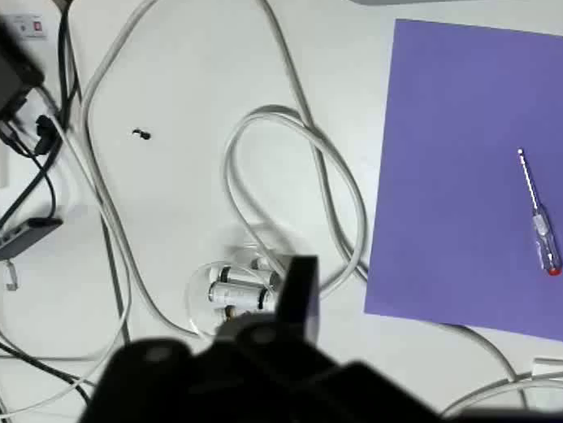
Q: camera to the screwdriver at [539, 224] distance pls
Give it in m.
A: roughly 0.598 m
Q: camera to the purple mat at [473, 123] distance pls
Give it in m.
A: roughly 0.598 m
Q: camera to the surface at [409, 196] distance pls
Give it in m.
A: roughly 0.646 m
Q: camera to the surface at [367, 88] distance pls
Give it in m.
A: roughly 0.627 m
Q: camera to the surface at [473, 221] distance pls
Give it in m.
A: roughly 0.629 m
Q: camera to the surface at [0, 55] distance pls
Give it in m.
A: roughly 0.742 m
